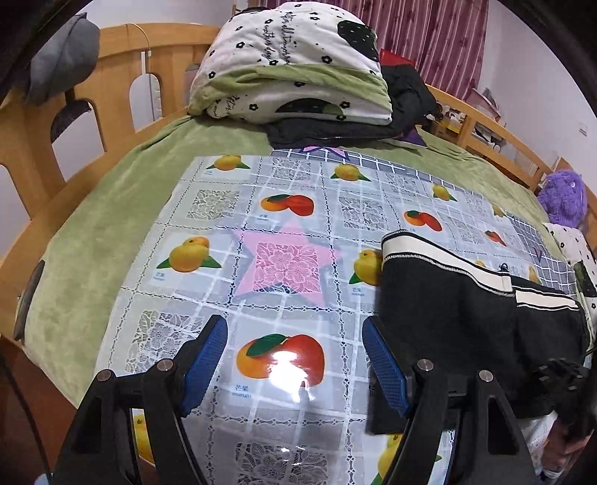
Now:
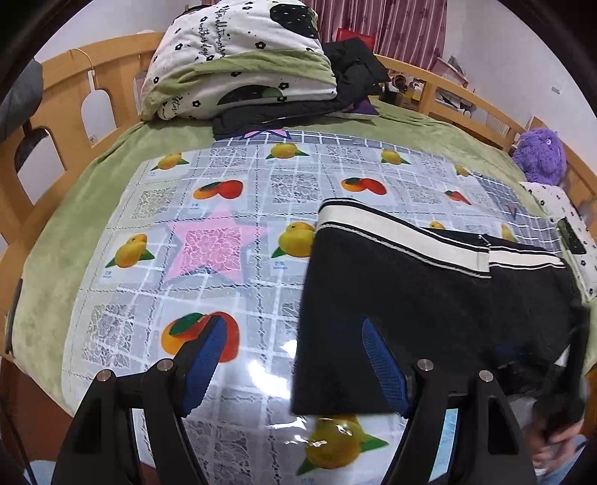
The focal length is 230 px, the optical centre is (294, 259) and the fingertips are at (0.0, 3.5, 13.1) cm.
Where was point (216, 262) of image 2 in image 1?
[294, 281]
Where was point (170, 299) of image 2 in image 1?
[245, 316]
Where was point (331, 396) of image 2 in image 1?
[394, 413]
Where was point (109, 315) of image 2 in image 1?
[165, 325]
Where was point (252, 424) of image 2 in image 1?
[332, 446]
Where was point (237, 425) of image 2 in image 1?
[318, 448]
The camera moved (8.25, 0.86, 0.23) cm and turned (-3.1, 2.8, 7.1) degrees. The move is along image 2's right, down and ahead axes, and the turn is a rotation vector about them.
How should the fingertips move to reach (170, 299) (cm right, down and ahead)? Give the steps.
Match in image 1: (245, 316)
Lens distortion: too large to triangulate
Depth by eye ≈ 22.7 cm
Right of the camera ≈ -13.8 cm
Down from the camera ≈ 4.5 cm
From the fingertips = (right, down, depth) - fingertips = (-13.8, 4.5, 22.7) - (0.0, 3.5, 13.1) = (-13.8, 1.0, 9.6) cm
Between the fingers? no
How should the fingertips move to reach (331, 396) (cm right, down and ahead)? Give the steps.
Match in image 1: (394, 413)
Lens distortion: too large to triangulate
Depth by eye ≈ 16.7 cm
Right of the camera ≈ 3.1 cm
Down from the camera ≈ 11.5 cm
From the fingertips = (right, down, depth) - fingertips = (3.1, 11.5, 16.7) - (0.0, 3.5, 13.1) = (3.1, 8.0, 3.6) cm
Between the fingers? no
